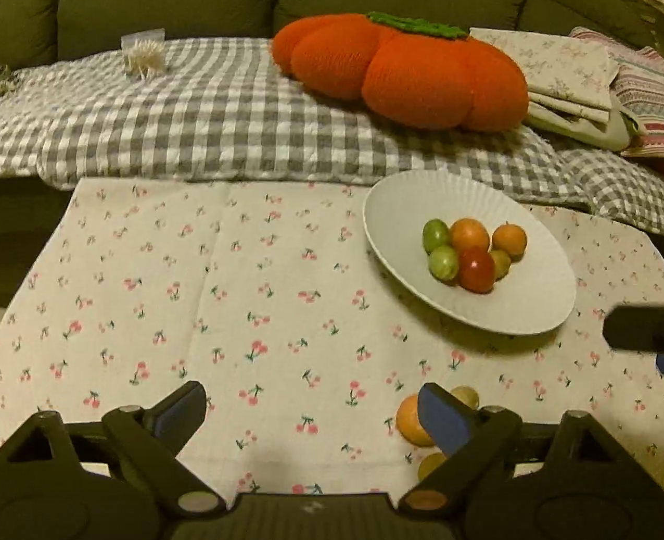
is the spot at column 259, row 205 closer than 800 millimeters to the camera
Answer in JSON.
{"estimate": true}
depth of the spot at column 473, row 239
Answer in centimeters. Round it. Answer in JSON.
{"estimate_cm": 34}
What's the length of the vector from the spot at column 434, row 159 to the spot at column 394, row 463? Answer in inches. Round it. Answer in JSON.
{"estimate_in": 14}
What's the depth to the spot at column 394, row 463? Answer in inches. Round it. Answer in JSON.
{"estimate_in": 9}
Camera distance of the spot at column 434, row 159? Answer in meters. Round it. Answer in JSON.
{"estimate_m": 0.44}
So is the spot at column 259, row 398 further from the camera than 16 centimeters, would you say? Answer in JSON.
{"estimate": true}
